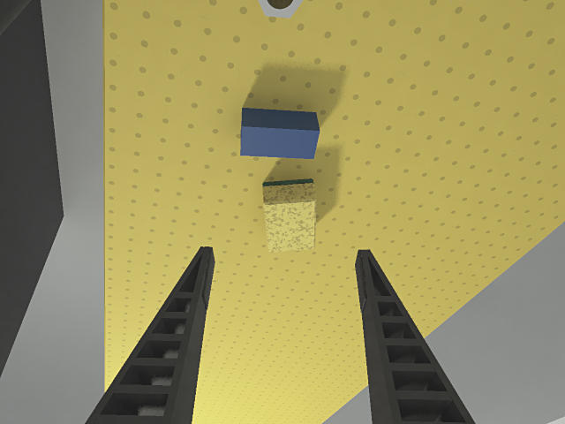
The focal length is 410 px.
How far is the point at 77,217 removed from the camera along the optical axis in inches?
69.25

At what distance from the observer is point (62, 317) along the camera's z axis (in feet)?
7.734

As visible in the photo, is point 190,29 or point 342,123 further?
point 342,123

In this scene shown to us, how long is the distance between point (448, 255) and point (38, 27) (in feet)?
3.964

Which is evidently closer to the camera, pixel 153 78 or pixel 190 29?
pixel 190 29

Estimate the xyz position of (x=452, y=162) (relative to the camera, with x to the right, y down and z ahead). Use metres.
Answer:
(0.184, -0.054, 0.446)

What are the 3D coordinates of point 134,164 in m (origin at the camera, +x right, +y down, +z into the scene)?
(-0.151, -0.048, 0.421)

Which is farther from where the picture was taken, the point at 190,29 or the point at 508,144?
the point at 508,144

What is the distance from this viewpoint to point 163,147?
0.407 m

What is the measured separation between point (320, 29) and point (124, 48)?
15.8 centimetres

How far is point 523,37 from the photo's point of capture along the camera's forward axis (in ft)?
1.136

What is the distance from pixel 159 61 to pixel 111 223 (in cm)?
22.0

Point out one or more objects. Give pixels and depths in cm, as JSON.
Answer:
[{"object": "sponge", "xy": [290, 215], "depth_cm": 44.2}, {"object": "block", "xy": [279, 133], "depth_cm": 36.8}]

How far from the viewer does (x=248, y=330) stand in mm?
705

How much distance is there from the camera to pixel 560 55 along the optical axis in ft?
1.183

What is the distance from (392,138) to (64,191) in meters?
1.570

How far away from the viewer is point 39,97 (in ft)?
4.040

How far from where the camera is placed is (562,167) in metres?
0.463
